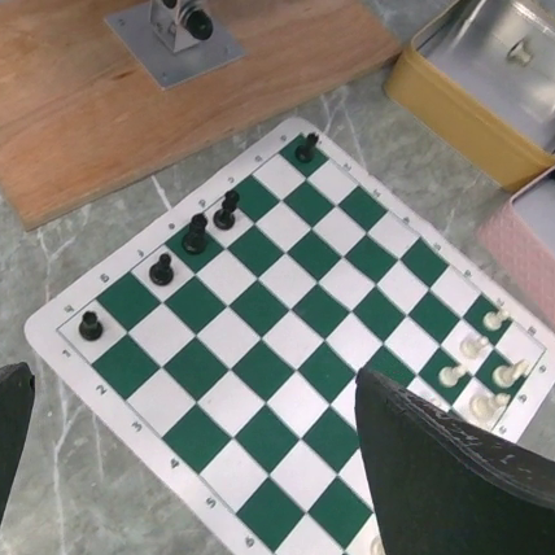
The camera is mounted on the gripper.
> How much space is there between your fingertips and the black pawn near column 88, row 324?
My estimate: 0.261 m.
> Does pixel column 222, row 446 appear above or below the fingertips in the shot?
Pixel column 222, row 446 appears below the fingertips in the shot.
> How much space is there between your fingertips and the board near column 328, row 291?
My estimate: 0.340 m.
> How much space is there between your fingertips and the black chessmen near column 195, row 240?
My estimate: 0.312 m.
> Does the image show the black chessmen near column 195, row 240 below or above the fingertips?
The black chessmen near column 195, row 240 appears above the fingertips in the image.
